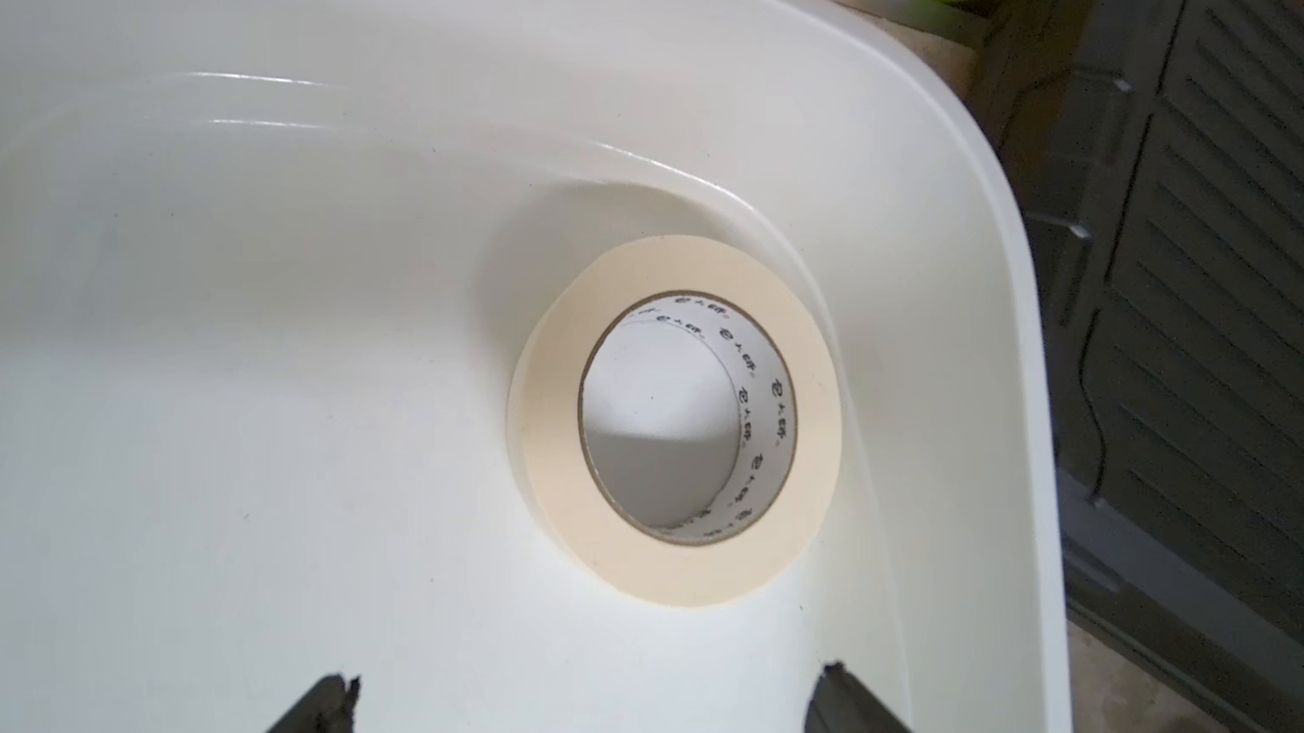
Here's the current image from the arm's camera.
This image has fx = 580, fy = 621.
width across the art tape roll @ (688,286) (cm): 11.6
